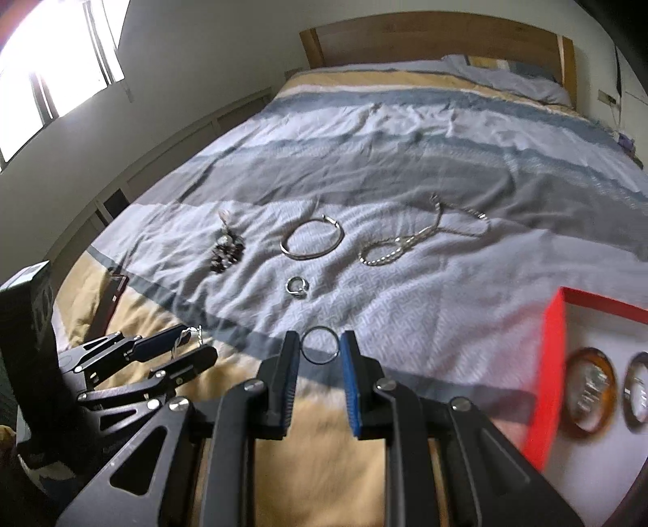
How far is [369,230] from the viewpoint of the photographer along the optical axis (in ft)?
0.831

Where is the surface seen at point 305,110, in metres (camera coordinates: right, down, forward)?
(-0.055, -0.609, 0.787)

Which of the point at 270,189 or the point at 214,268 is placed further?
the point at 270,189

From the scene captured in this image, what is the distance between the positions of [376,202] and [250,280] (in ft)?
0.554

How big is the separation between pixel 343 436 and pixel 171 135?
5.275ft

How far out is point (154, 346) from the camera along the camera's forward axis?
6.39 inches

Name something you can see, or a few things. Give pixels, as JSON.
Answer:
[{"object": "small dark thin ring", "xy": [320, 363]}, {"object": "open red box", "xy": [547, 385]}]

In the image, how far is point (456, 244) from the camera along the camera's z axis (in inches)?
8.39

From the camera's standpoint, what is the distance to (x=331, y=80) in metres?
1.010

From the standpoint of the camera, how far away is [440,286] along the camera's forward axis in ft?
0.619

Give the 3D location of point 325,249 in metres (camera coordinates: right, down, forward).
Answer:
(0.005, -0.024, 0.251)

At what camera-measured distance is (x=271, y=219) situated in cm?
31.5

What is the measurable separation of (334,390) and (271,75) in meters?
2.211

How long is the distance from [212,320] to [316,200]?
0.195 m

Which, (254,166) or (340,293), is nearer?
(340,293)

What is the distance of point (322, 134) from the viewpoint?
51.4 centimetres

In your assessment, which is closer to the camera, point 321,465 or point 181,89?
point 321,465

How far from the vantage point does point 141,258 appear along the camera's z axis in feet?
1.148
